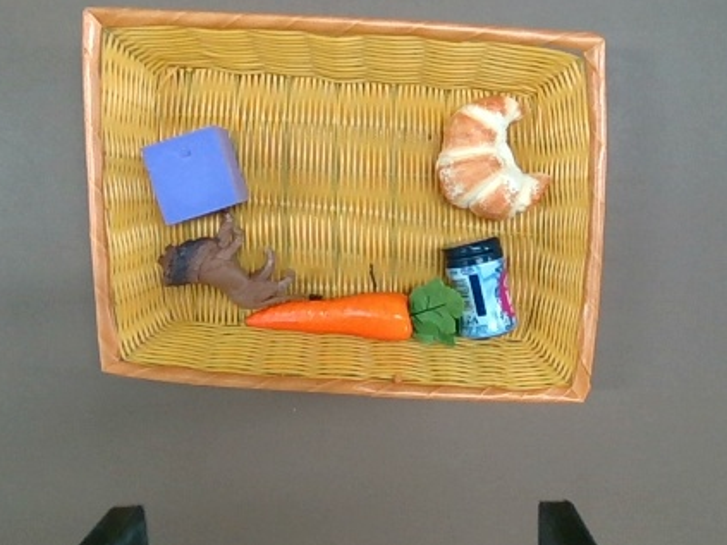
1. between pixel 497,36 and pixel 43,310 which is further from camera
pixel 43,310
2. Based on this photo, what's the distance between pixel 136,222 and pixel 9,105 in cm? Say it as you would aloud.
sixteen centimetres
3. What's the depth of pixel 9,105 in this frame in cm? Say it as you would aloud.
fifty-eight centimetres
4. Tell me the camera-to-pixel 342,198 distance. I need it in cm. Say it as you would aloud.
fifty-seven centimetres
